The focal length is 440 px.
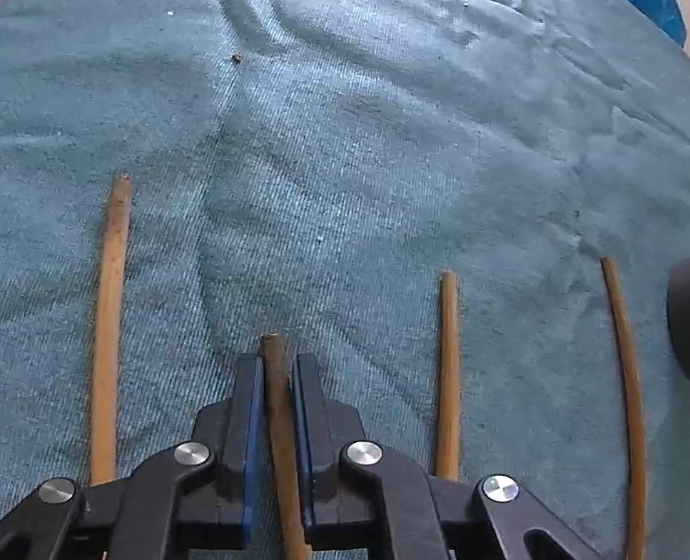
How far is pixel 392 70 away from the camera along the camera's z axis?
0.594 ft

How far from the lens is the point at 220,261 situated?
133 millimetres

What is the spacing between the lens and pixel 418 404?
0.140 m

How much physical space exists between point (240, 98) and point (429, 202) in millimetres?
82

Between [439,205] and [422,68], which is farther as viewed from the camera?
[422,68]

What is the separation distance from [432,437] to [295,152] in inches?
4.34

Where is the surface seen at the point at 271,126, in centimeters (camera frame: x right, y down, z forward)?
(-2.6, -5.6, 15.3)

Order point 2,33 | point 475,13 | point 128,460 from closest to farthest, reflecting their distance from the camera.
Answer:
point 128,460 → point 2,33 → point 475,13

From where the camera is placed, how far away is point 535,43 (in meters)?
0.231

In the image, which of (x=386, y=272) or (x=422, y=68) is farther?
(x=422, y=68)

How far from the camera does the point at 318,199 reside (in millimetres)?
150

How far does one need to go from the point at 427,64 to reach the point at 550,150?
2.96 inches

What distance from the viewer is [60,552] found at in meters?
0.049

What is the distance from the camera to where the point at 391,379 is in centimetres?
14.0

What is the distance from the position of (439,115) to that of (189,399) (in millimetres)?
152

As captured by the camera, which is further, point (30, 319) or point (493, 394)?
point (493, 394)

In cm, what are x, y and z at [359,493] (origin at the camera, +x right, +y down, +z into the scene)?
(0.4, 4.1, 7.7)

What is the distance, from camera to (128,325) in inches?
4.66

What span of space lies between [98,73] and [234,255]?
9.4cm

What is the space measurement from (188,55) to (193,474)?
154 millimetres

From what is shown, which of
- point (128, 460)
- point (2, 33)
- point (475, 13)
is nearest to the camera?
point (128, 460)

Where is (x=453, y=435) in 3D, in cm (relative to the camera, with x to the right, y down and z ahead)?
(3.7, 5.2, 13.7)

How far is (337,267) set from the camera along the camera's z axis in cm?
14.5
